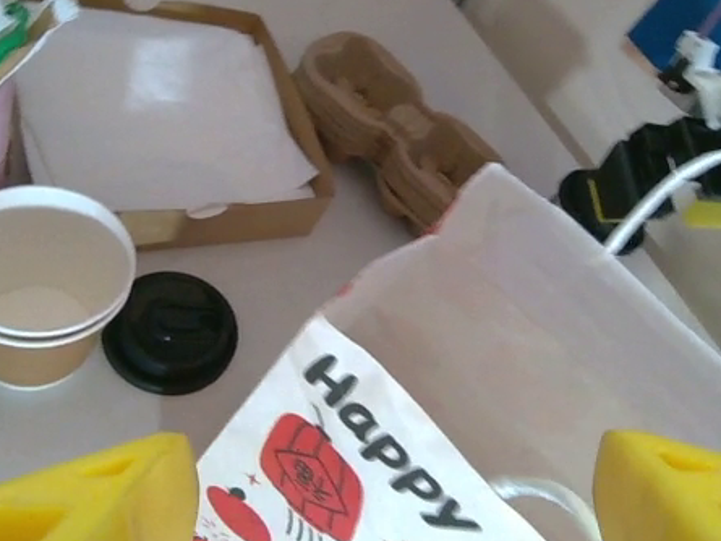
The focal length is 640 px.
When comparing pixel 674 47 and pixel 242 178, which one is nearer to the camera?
pixel 242 178

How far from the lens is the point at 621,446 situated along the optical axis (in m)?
0.09

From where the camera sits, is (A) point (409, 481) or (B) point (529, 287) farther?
(B) point (529, 287)

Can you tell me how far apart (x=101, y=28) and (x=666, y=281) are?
0.64 meters

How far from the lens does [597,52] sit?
0.78 metres

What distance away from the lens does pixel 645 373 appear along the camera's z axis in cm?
26.7

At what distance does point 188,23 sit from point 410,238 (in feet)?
0.89

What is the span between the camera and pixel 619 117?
2.562 feet

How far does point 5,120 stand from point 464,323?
0.25 meters

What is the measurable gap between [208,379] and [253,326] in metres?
0.06

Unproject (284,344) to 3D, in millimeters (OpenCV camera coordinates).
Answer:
(-56, 53, 476)

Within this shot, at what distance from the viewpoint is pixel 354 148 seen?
54.7 cm

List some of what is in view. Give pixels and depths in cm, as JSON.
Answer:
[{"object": "shallow kraft box", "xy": [157, 123], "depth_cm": 48.7}, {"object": "open tan cup", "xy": [36, 287], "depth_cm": 34.7}, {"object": "loose black lid", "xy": [170, 332], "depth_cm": 42.2}]

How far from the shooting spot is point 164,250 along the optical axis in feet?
1.55

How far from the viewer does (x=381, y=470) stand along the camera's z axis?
20.0 cm

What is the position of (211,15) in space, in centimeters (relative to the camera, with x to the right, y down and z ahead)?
(-13.2, -22.5, 55.3)

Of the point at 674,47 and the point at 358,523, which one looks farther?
the point at 674,47

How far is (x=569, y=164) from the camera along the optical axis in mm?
768
